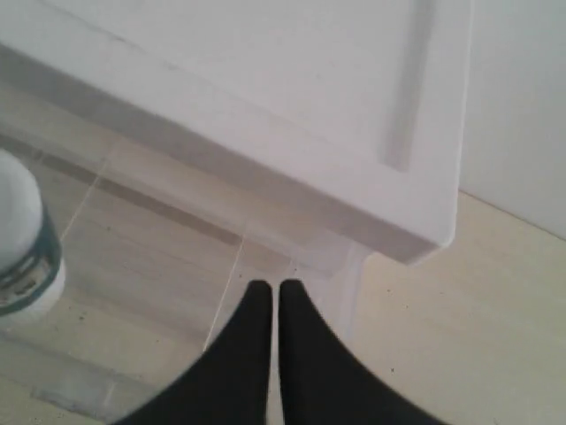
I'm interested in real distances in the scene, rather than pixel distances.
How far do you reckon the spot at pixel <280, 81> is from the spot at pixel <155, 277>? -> 22.6 centimetres
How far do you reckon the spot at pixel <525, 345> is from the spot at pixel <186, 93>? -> 41.7 centimetres
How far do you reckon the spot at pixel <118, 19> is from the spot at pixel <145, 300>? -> 22.8 centimetres
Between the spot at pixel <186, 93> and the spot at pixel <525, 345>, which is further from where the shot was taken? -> the spot at pixel <525, 345>
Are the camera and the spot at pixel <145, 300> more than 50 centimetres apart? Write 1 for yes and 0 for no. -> 0
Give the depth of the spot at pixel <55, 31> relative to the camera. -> 12.2 centimetres
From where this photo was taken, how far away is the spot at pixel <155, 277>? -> 32.5 centimetres
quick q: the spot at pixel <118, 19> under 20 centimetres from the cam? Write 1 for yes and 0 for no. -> 1
